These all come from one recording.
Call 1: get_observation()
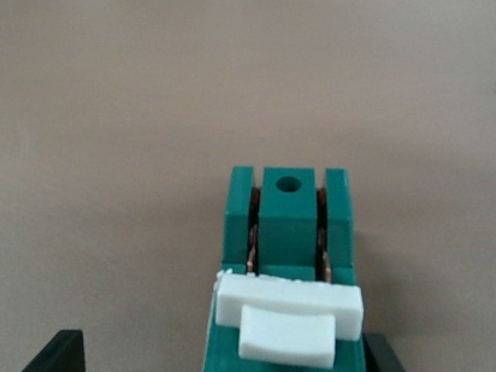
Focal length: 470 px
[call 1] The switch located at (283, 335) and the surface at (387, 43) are 331 millimetres apart.
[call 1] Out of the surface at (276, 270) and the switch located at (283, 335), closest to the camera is the switch located at (283, 335).
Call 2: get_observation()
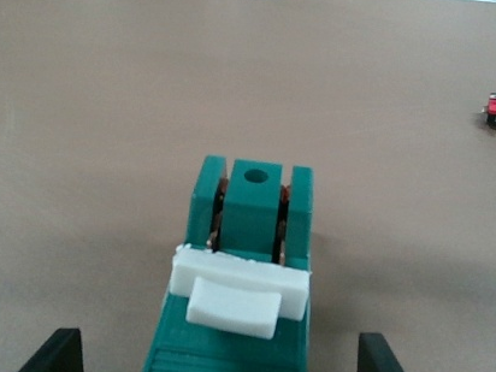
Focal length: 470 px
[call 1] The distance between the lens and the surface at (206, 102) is 310 millimetres.
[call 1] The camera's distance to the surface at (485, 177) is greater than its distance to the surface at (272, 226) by 90 millimetres.
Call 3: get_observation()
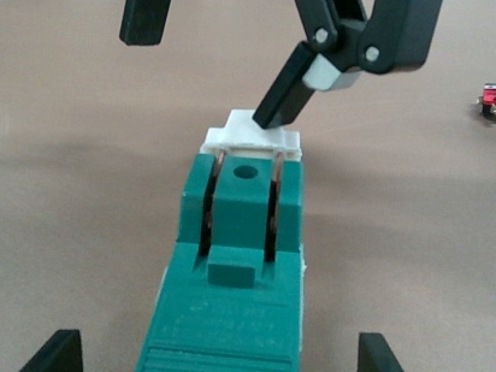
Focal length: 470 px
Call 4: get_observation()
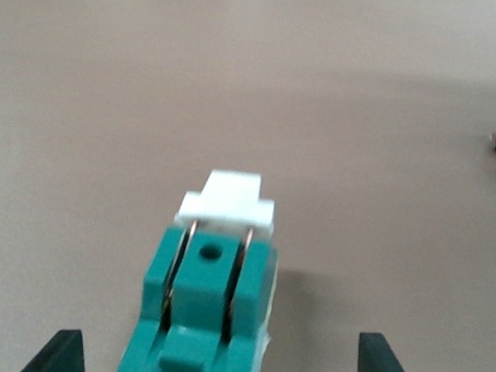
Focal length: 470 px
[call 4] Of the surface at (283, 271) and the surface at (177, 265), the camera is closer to the surface at (177, 265).
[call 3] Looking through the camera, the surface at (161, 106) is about 313 millimetres away.
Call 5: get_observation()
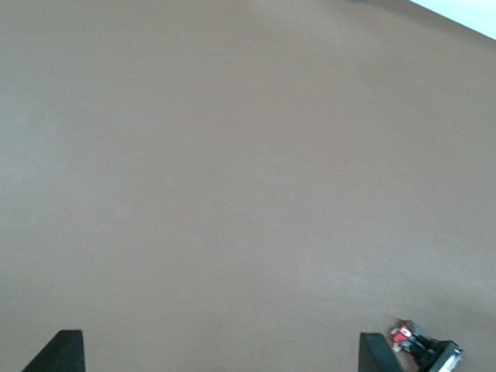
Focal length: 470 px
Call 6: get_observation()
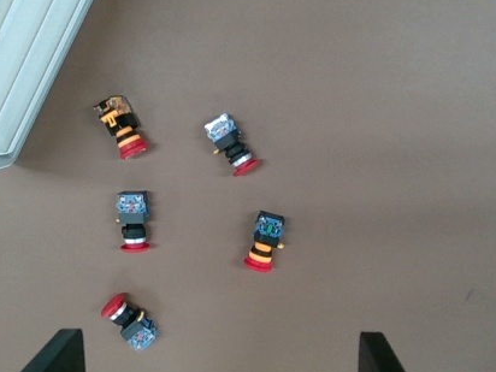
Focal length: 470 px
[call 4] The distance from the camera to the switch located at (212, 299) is 159 millimetres.
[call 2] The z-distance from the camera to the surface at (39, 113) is 293 millimetres.
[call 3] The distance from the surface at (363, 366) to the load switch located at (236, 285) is 46 millimetres.
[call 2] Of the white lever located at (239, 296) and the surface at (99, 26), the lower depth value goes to the white lever located at (239, 296).
